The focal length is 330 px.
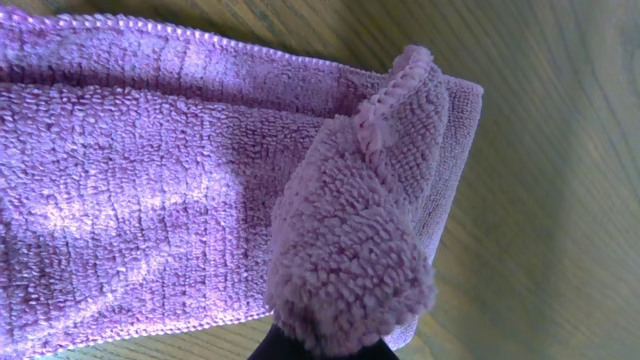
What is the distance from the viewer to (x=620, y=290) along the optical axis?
283 mm

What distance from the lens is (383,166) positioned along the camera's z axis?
0.102 metres

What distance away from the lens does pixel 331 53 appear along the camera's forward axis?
0.449 feet

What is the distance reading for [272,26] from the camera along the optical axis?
126 mm

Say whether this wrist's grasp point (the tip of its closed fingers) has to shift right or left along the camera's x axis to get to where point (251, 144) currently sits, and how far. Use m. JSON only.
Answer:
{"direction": "left", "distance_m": 0.025}

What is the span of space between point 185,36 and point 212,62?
12 mm

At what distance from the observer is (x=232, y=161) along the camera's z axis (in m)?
0.126

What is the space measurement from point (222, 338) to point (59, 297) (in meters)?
0.068

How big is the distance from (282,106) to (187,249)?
0.228 ft

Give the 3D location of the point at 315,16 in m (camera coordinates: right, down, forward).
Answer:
(-0.001, -0.065, 0.131)

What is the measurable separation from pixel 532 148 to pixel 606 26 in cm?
8.6

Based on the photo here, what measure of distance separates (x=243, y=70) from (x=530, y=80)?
161mm

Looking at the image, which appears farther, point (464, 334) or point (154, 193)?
point (464, 334)

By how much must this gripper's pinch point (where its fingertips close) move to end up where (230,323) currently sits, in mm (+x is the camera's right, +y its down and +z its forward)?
(-38, 29, 47)

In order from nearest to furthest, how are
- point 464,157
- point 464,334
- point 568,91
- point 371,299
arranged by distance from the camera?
point 371,299, point 464,157, point 568,91, point 464,334

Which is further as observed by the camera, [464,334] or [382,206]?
[464,334]

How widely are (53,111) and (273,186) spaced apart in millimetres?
76

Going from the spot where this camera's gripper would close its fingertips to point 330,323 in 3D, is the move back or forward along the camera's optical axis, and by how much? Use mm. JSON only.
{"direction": "back", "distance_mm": 30}

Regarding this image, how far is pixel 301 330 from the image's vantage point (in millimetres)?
62

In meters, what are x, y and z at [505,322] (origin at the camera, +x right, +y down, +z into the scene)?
(0.135, 0.103, 0.230)

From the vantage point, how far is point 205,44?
0.382 feet

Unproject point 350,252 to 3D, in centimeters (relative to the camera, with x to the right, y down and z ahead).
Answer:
(0.8, 1.9, 8.2)

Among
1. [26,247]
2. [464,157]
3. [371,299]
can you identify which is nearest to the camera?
[371,299]

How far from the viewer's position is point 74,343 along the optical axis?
12.3 cm

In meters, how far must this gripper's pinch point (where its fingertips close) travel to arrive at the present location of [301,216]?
0.025

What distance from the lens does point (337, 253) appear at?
81mm

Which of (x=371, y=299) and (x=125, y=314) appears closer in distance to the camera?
(x=371, y=299)
